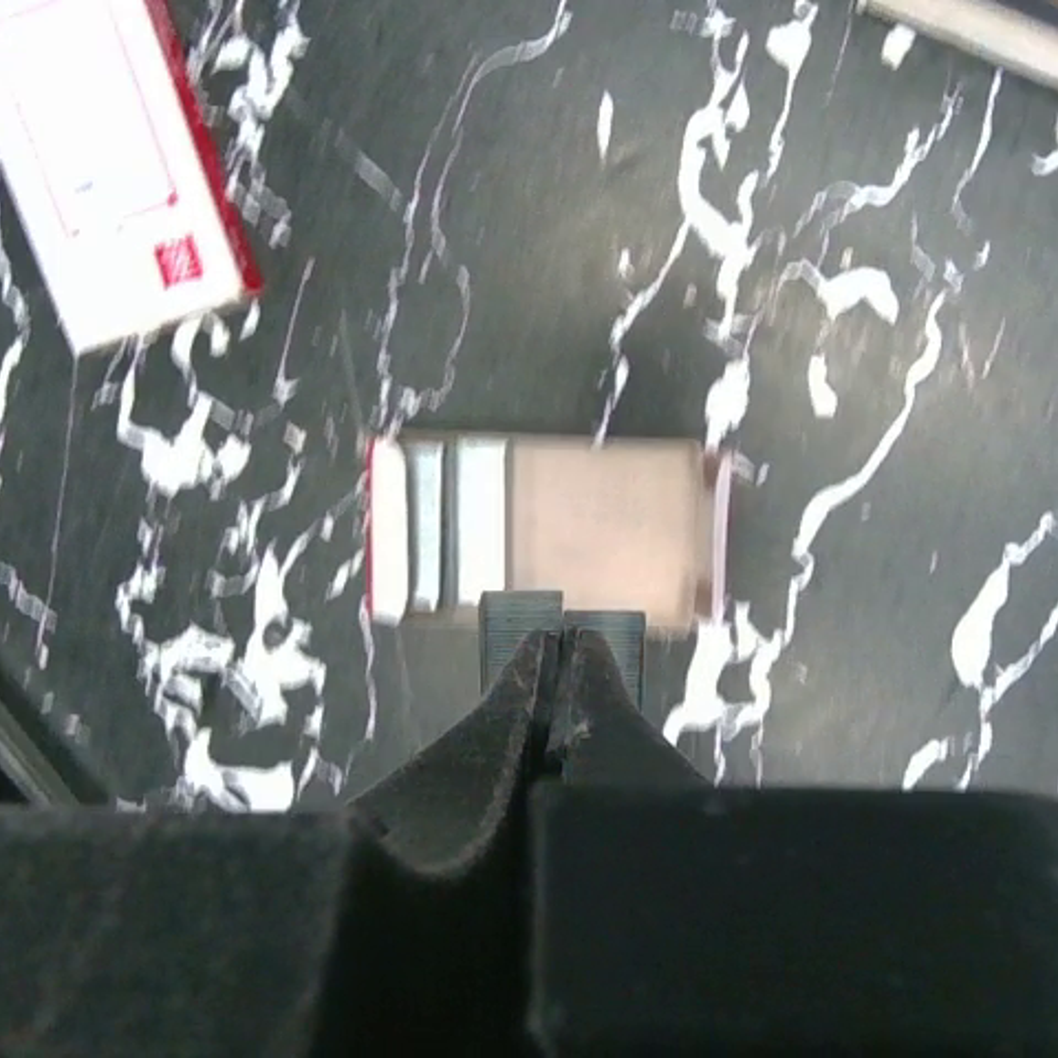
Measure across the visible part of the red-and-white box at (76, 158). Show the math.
True span ≈ 4.2 cm
Opposite edges: (8, 182), (200, 116)
Apparent span = √((200 - 8)² + (182 - 116)²) = 203 px
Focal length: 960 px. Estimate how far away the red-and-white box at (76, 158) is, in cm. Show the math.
Depth = focal length · true span / apparent span = 960 · 4.2 / 203 = 19.9 cm
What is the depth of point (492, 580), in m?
0.21
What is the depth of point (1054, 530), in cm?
20.4
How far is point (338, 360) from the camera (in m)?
0.21
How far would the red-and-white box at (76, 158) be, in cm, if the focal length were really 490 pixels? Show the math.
Depth = focal length · true span / apparent span = 490 · 4.2 / 203 = 10.1 cm
